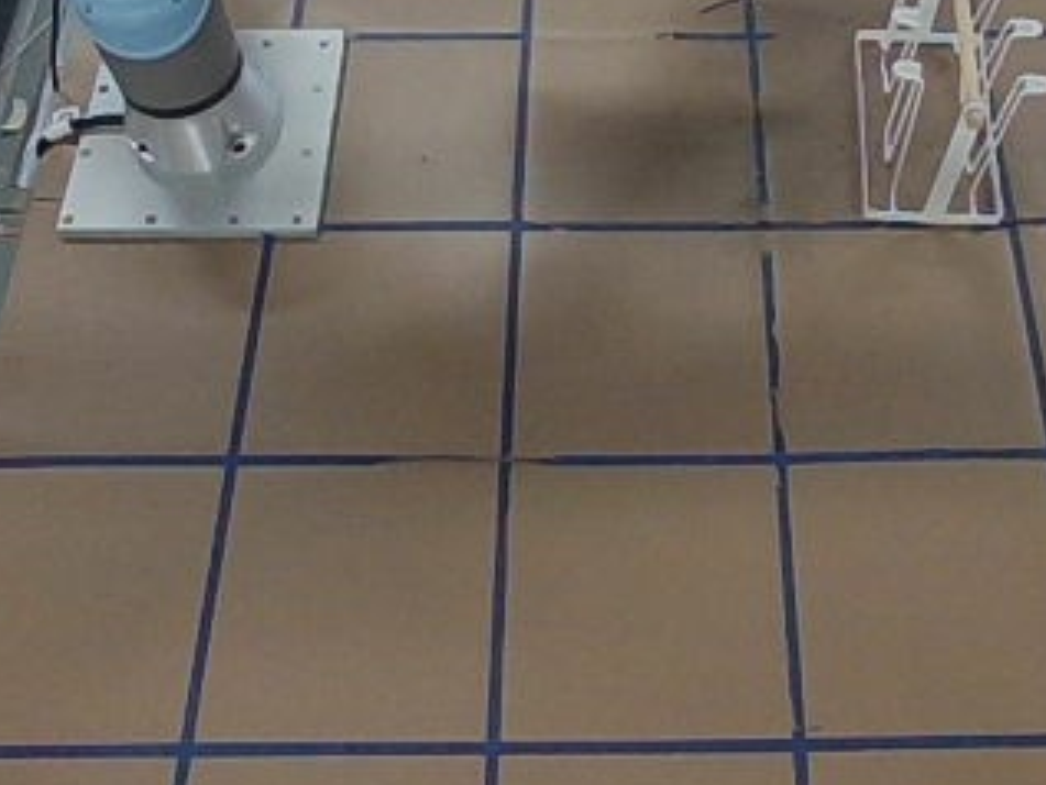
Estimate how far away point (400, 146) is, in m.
1.228
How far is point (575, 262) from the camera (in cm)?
115.9
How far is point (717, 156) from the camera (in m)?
1.220
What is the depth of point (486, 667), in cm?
97.5
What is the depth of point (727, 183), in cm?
120.1
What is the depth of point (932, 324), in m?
1.124
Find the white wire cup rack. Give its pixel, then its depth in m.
(932, 117), 1.229 m
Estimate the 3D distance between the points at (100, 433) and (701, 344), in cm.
54.0
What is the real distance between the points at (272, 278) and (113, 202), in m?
0.180
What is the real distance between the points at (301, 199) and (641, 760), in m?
0.608
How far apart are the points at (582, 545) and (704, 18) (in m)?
0.593
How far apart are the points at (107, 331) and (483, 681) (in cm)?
48.3
